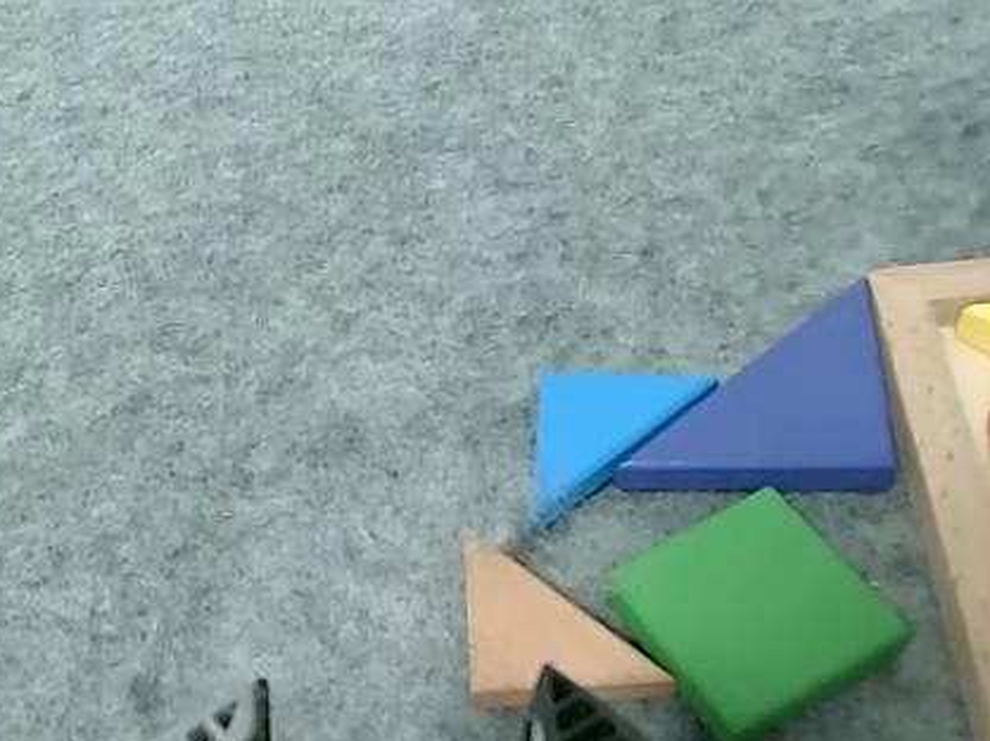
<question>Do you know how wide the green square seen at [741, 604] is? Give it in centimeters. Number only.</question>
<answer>3.4</answer>
